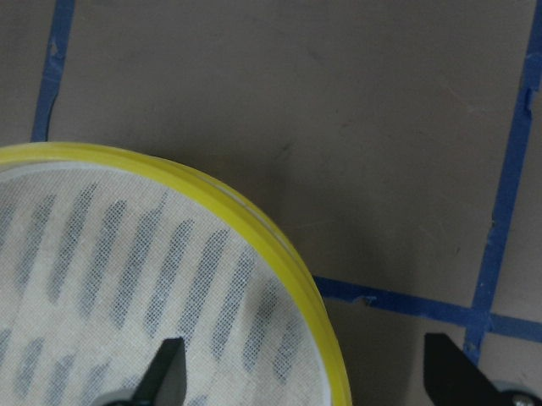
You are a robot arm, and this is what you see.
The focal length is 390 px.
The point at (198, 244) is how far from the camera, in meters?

0.174

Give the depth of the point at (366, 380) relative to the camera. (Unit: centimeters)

20.0

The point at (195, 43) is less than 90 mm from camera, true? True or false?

false

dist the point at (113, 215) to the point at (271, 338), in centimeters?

8.9

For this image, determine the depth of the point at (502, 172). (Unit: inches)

7.7

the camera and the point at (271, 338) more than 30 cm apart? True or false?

false

